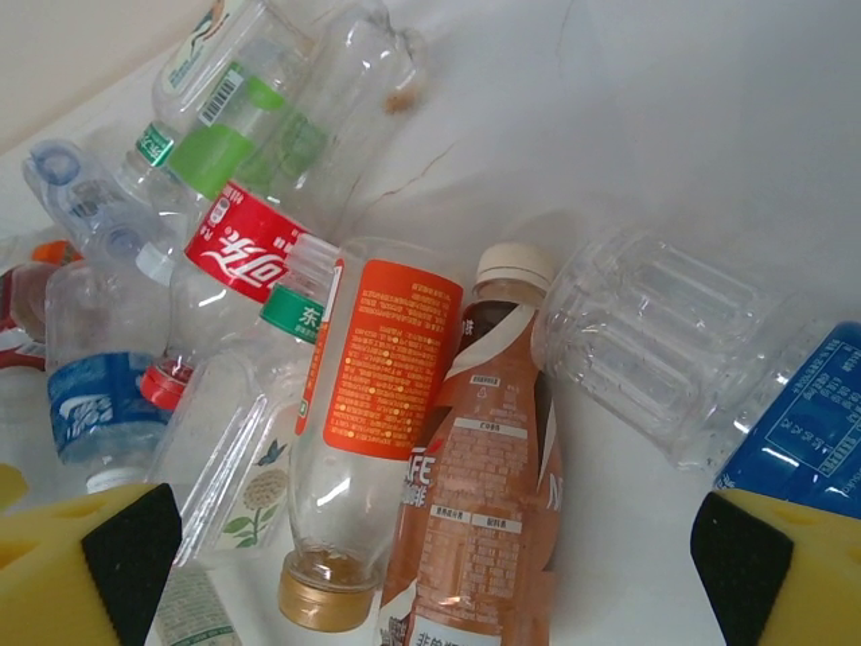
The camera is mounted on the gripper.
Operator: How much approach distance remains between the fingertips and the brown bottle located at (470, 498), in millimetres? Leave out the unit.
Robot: 60
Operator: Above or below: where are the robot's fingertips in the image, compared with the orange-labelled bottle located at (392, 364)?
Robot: Below.
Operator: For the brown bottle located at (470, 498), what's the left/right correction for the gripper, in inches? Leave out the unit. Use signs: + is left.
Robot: -0.5
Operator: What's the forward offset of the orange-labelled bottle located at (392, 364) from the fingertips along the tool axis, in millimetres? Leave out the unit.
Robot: 108
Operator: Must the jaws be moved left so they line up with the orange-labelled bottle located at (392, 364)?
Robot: Yep.
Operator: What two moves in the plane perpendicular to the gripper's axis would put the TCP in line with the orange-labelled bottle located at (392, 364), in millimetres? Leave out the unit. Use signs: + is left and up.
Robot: [16, -35]
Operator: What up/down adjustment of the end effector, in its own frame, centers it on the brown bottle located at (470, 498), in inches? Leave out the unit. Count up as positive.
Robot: -2.2
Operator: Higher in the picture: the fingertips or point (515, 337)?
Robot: Point (515, 337).
